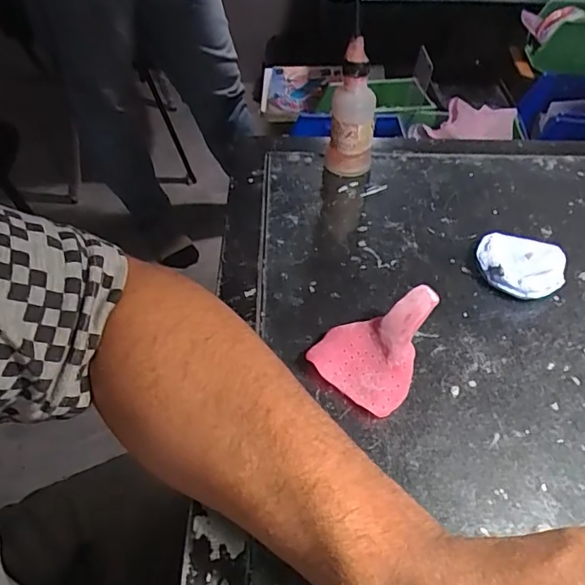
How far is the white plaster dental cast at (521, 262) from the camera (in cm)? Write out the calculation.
Opposite edges: (476, 259), (564, 277)
Real span ≈ 6.7 cm
Span in pixels = √((564 - 476)² + (277 - 259)²) = 90 px
Focal length ≈ 530 px
Distance from the camera = focal length × real span / span in pixels = 530 × 6.7 / 90 = 39.5 cm
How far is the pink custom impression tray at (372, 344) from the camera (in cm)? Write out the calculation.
Opposite edges: (340, 392), (438, 294)
Real span ≈ 8.6 cm
Span in pixels = √((438 - 340)² + (392 - 294)²) = 139 px
Distance from the camera = focal length × real span / span in pixels = 530 × 8.6 / 139 = 32.8 cm
